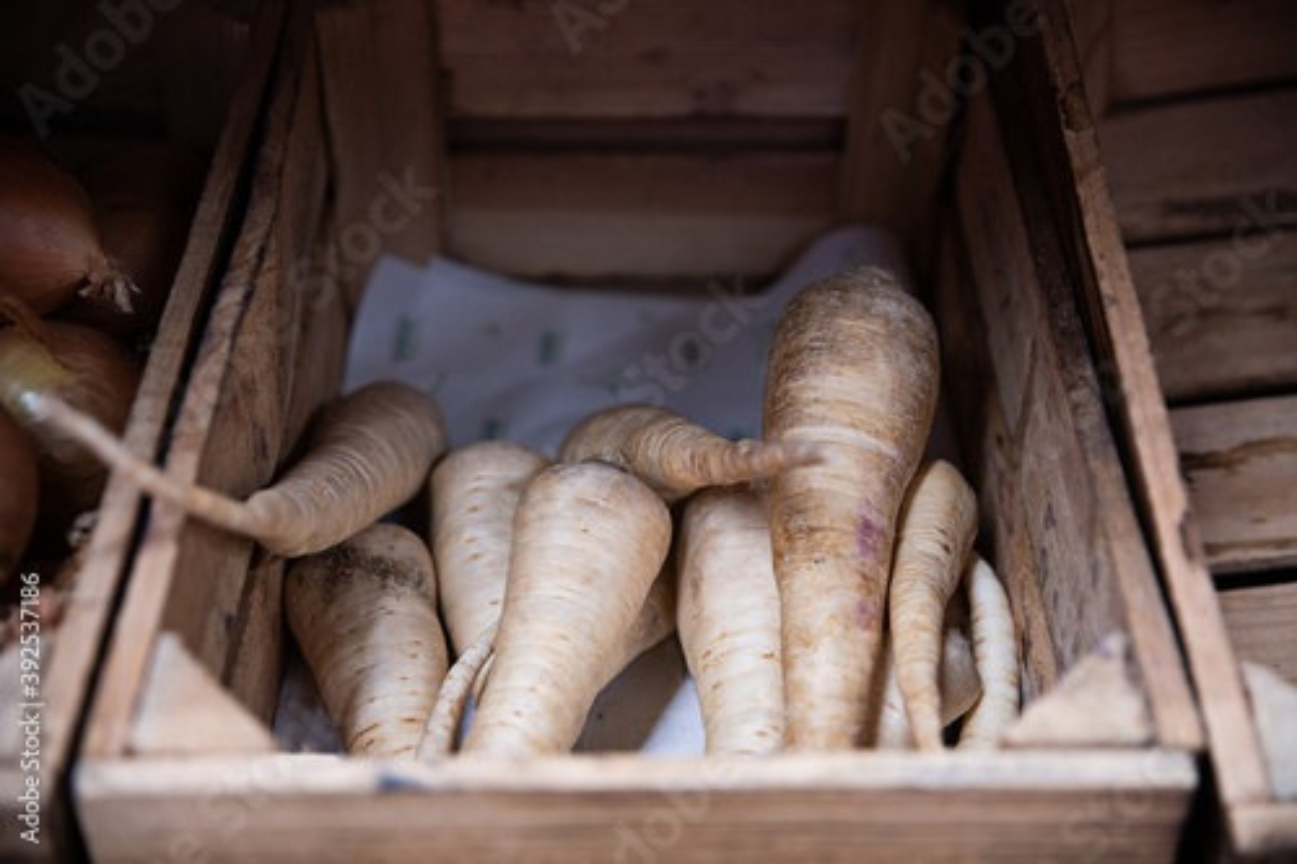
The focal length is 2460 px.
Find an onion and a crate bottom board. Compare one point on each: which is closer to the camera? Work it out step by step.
Onion: pixel (141, 229), depth ≈ 89.4 cm
Crate bottom board: pixel (636, 805), depth ≈ 70.4 cm
Depths: 70.4 < 89.4
Answer: crate bottom board
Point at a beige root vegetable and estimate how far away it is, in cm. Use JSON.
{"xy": [849, 491], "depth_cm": 83.2}
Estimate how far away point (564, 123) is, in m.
1.028
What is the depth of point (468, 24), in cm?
99.2
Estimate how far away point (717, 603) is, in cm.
84.8
